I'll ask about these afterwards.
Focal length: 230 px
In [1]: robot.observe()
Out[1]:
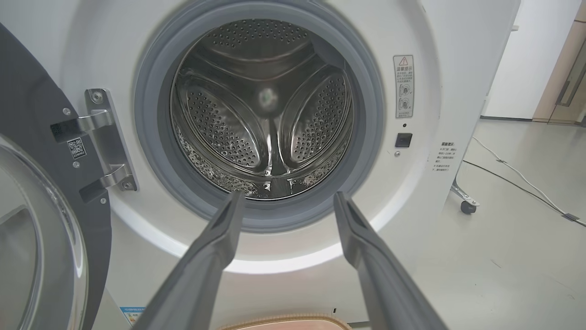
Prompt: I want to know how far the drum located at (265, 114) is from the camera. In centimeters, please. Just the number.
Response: 58.2

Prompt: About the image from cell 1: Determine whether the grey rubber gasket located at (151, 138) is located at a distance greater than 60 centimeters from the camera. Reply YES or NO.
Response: NO

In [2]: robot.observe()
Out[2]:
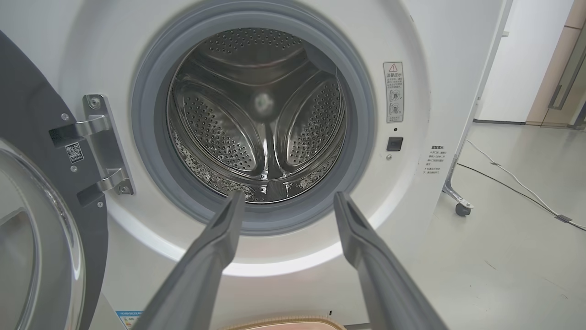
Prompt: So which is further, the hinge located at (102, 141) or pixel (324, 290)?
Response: pixel (324, 290)

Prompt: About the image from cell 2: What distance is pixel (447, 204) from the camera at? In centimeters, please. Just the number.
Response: 99.5

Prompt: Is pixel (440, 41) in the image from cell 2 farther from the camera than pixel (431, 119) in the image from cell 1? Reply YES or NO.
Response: NO

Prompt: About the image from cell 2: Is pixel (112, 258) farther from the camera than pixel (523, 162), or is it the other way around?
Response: pixel (523, 162)

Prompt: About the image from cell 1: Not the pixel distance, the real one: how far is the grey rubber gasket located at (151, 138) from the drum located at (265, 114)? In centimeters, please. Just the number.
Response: 34.0

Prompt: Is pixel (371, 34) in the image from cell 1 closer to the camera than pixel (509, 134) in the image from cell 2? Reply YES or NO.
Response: YES

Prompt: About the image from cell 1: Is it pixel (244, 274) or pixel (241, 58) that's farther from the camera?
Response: pixel (241, 58)

